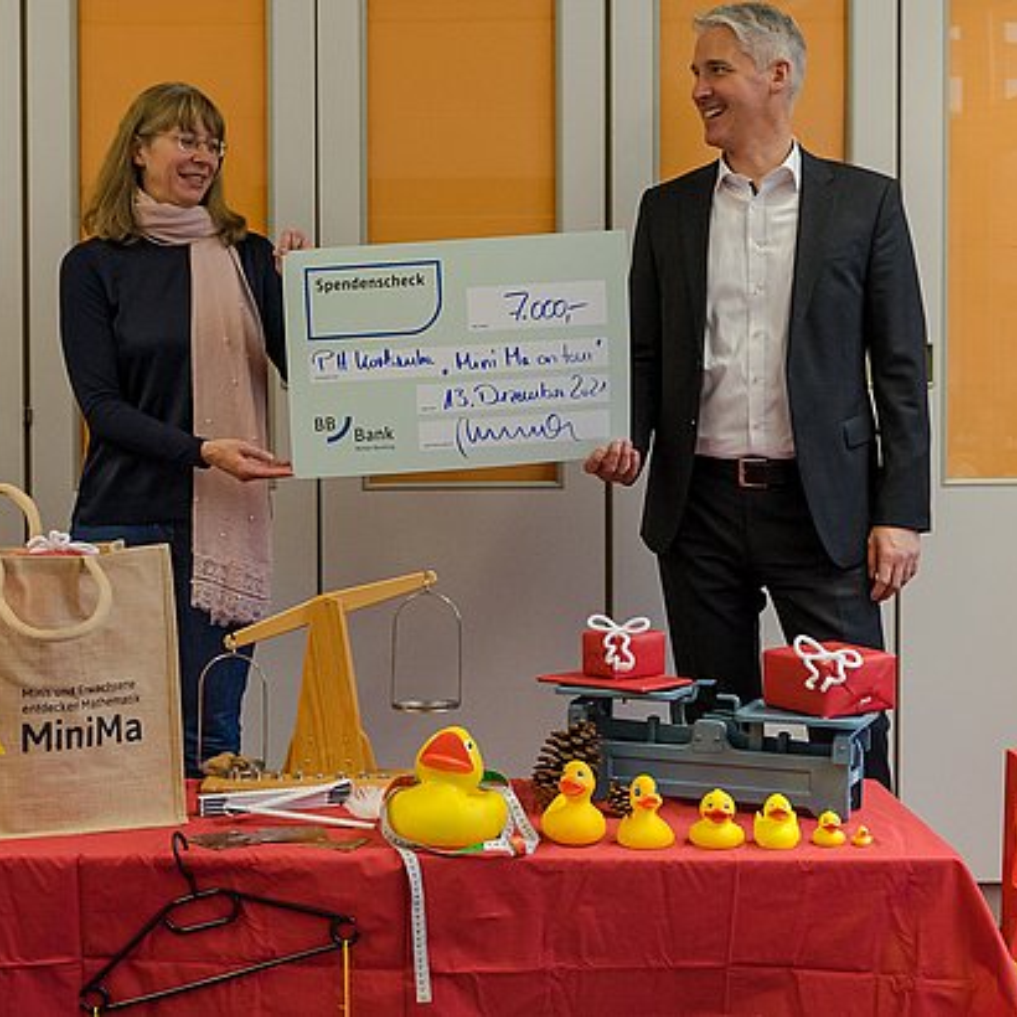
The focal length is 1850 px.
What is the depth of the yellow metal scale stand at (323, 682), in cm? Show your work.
Endpoints: (201, 789), (435, 573)
Actual size ≈ 42.2 cm
Size in pixels = sqrt((435 - 201)^2 + (789 - 573)^2) = 318 px
Distance from the camera = focal length * actual size / size in pixels = 1850 * 42.2 / 318 = 245.5 cm
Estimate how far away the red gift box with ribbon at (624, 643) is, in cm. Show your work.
Endpoints: (581, 647), (667, 647)
Actual size ≈ 11.1 cm
Size in pixels = 667 - 581 = 86 px
Distance from the camera = focal length * actual size / size in pixels = 1850 * 11.1 / 86 = 238.8 cm
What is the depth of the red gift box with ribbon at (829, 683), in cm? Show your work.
Endpoints: (761, 670), (896, 688)
Actual size ≈ 16.7 cm
Size in pixels = sqrt((896 - 761)^2 + (688 - 670)^2) = 136 px
Distance from the camera = focal length * actual size / size in pixels = 1850 * 16.7 / 136 = 227.2 cm
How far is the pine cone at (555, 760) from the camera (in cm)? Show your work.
Endpoints: (530, 779), (600, 737)
Actual size ≈ 10.2 cm
Size in pixels = sqrt((600 - 530)^2 + (779 - 737)^2) = 82 px
Distance from the camera = focal length * actual size / size in pixels = 1850 * 10.2 / 82 = 230.1 cm
